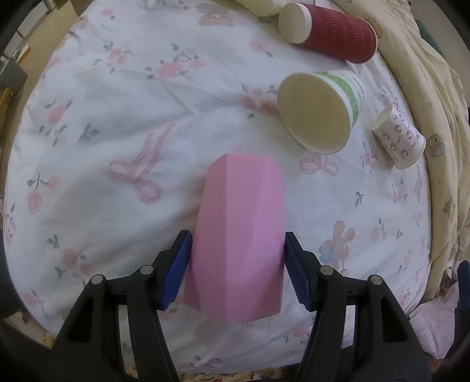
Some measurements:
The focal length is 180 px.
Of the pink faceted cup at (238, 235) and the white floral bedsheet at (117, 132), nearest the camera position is the pink faceted cup.
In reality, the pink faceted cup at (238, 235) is 55 mm wide.
